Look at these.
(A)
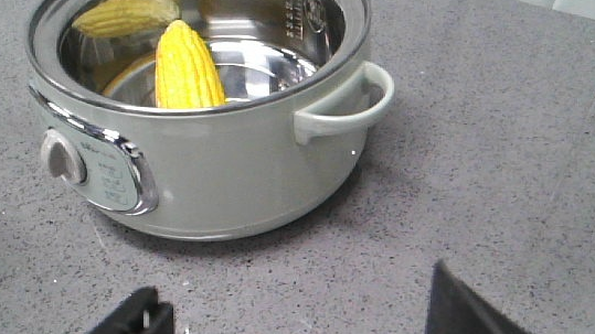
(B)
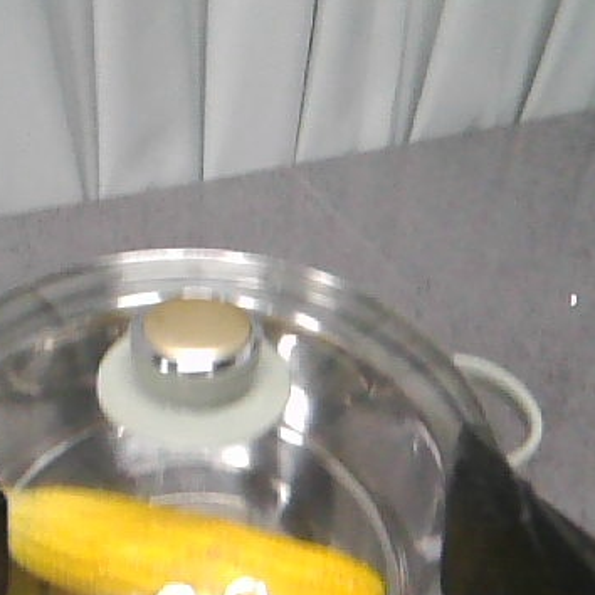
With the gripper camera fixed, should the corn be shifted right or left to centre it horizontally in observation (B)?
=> right
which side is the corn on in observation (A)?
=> left
